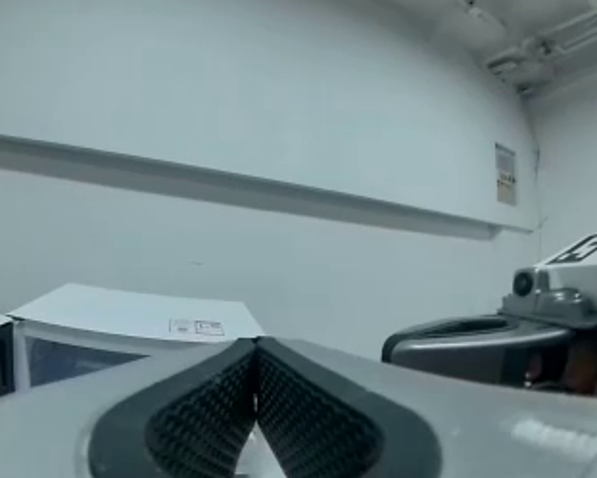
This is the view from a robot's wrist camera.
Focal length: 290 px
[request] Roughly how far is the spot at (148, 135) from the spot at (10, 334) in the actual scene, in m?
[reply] Close to 1.21m.
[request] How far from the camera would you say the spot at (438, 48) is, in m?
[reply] It's 2.17m away.
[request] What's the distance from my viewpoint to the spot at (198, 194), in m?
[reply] I'd say 1.50m.
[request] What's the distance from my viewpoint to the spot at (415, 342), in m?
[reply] I'd say 0.15m.
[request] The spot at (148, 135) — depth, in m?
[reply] I'd estimate 1.26m.
